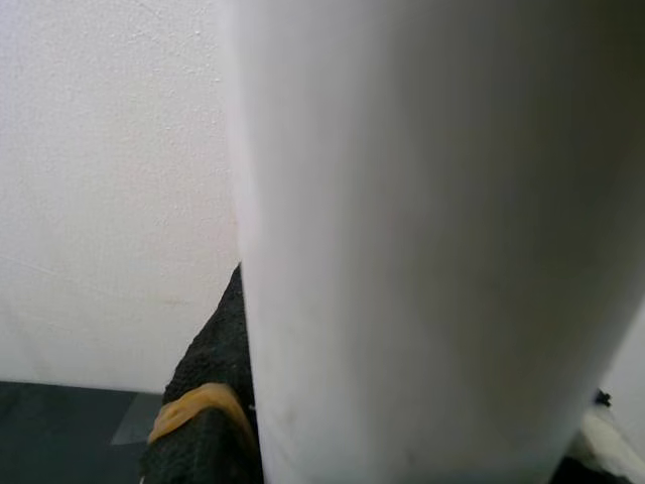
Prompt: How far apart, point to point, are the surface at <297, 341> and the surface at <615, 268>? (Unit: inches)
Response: Around 2.3 in, point to point.

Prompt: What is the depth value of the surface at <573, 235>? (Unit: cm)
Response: Its depth is about 6.2 cm.

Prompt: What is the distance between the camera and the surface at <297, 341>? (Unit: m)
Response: Somewhere near 0.061 m.

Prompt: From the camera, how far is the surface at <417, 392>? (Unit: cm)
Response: Close to 5.8 cm.

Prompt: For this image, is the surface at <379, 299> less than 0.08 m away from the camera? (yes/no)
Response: yes

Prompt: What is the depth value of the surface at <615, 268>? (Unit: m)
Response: The depth is 0.073 m.

